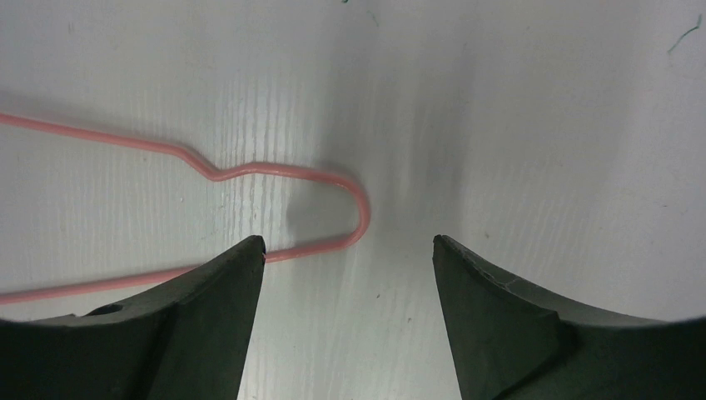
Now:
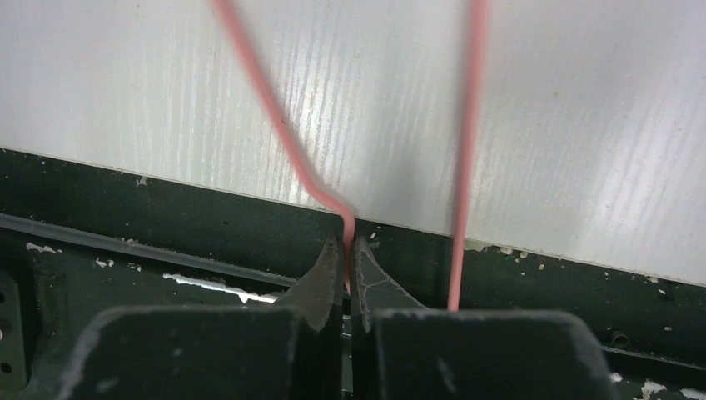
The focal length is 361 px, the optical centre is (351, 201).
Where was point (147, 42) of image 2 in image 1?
out of view
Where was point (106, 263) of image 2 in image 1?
out of view
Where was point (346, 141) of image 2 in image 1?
out of view
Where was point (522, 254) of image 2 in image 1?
out of view
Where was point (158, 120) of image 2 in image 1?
out of view
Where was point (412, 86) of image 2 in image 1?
out of view
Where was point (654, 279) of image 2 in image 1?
out of view
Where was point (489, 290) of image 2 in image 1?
out of view
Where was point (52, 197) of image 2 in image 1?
out of view
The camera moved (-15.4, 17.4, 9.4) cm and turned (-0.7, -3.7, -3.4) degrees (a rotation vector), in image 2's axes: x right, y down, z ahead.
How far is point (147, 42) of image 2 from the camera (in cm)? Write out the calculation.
Same point in image 1: out of view, so can't triangulate
Depth ≈ 13.8 cm
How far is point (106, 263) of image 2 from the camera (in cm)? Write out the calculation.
Same point in image 1: out of view, so can't triangulate
Depth ≈ 16.6 cm
